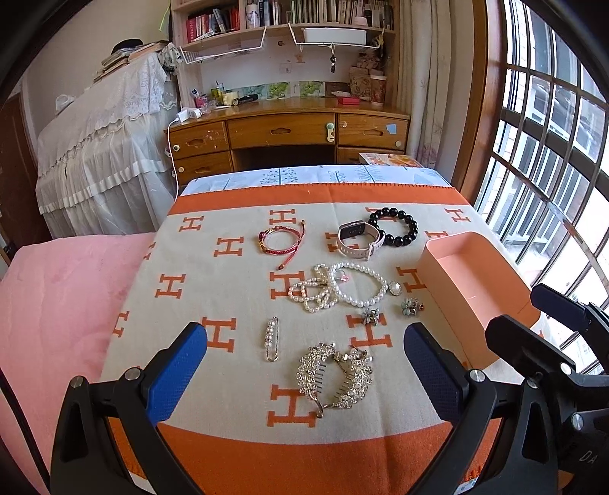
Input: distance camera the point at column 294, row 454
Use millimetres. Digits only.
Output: 157
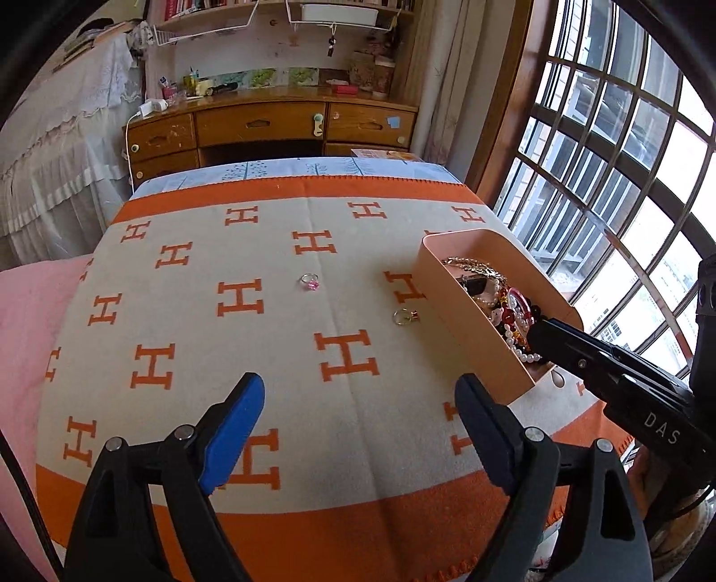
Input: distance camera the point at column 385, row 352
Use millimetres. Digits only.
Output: 230
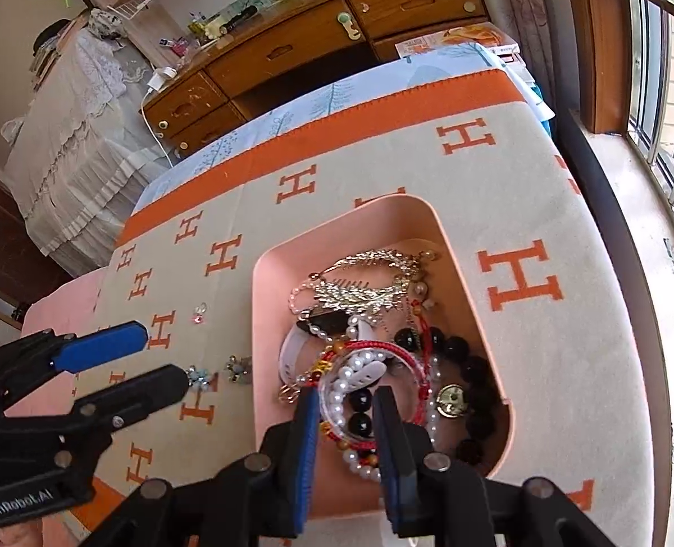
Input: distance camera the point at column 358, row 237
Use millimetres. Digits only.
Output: 239
